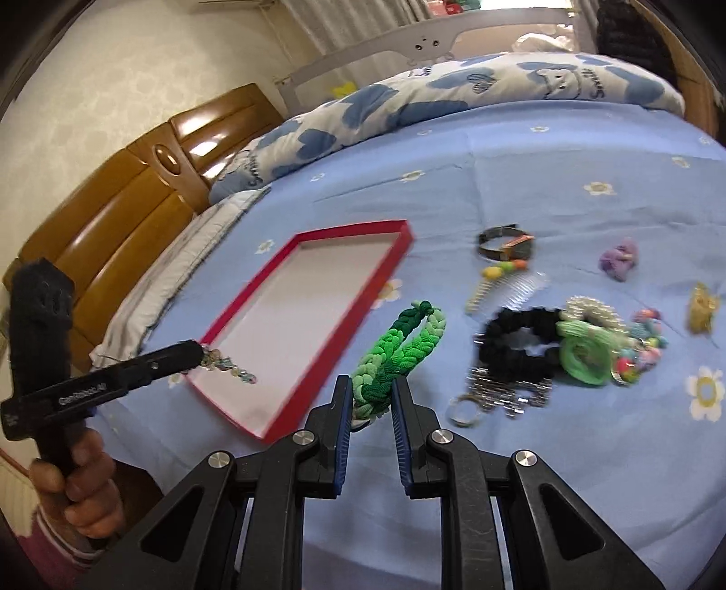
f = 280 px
### Give the depth of pixel [331, 441] relative to the camera.
I'd say 79 mm.

### Range to pixel [204, 317]?
Around 439 mm.

### How far is pixel [268, 419] from pixel [282, 185]?
~821 mm

